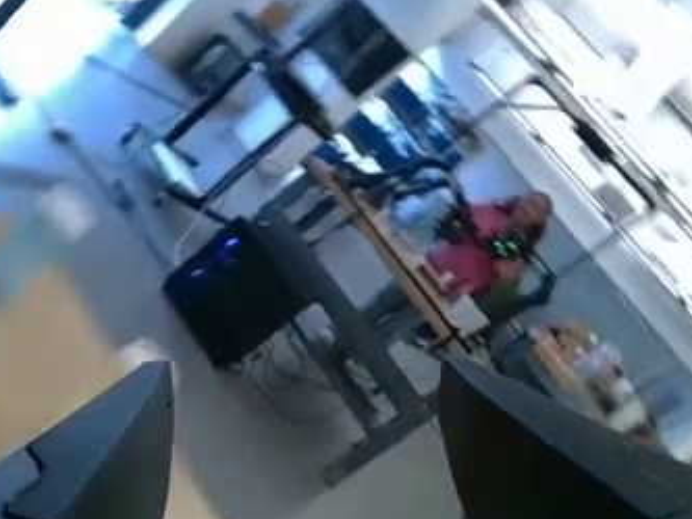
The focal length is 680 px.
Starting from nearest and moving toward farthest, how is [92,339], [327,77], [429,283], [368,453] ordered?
1. [92,339]
2. [429,283]
3. [368,453]
4. [327,77]

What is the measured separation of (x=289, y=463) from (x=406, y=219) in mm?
1243

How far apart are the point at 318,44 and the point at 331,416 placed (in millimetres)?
2051

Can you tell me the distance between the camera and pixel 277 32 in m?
4.031

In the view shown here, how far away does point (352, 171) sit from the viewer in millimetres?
3224

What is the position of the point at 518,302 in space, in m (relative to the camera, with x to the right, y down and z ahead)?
(0.868, 0.220, 3.613)

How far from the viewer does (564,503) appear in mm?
75

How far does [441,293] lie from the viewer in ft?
9.470

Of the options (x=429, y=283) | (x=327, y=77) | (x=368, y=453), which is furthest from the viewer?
(x=327, y=77)

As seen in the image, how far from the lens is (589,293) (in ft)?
14.339

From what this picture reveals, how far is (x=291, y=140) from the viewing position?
3.757 metres

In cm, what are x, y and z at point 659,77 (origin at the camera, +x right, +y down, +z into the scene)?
(182.2, -107.0, 425.0)

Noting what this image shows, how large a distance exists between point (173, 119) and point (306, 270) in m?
1.962

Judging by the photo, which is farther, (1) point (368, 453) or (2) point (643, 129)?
(2) point (643, 129)

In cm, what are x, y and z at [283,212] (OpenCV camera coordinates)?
(-30.4, -22.1, 319.1)

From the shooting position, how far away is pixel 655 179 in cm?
428.4

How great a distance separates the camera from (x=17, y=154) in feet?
8.667

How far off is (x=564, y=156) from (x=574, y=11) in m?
0.913

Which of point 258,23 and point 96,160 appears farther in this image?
point 258,23

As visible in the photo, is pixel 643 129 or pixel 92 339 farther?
pixel 643 129

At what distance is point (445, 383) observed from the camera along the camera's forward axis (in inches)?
4.17

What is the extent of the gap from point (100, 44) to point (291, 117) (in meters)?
1.624

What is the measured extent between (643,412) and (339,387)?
6.467 ft
